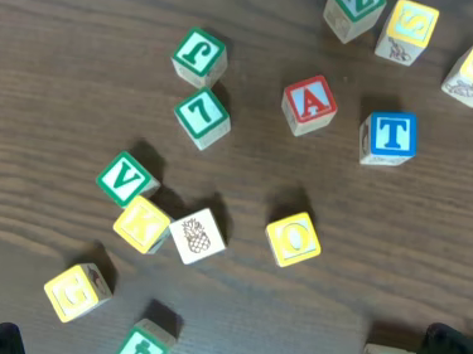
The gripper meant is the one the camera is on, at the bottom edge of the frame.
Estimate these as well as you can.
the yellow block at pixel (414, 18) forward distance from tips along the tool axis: 24.6 cm.
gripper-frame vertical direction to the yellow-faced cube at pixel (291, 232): Down.
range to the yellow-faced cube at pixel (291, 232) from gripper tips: 18.8 cm.
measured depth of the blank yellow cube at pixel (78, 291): 28.1 cm.
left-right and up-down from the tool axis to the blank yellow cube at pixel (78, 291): 9.5 cm left, 10.6 cm down.
